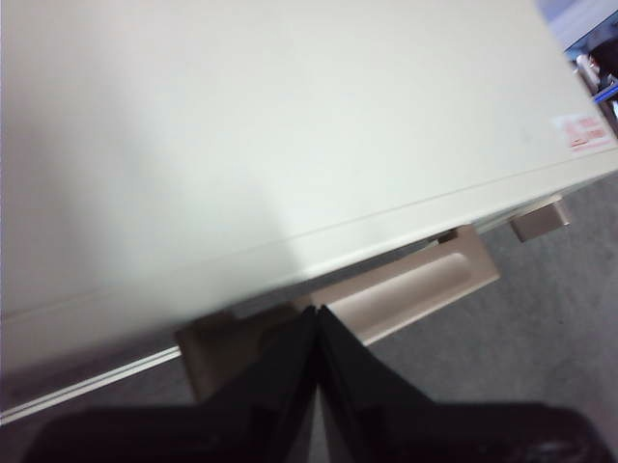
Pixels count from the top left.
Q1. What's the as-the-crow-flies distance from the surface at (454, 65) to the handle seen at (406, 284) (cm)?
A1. The distance of the surface at (454, 65) from the handle seen at (406, 284) is about 11.6 centimetres.

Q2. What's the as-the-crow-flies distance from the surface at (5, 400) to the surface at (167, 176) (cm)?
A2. The distance of the surface at (5, 400) from the surface at (167, 176) is about 9.9 centimetres.

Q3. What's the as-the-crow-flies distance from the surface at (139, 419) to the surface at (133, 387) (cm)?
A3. The distance of the surface at (139, 419) from the surface at (133, 387) is about 25.4 centimetres.

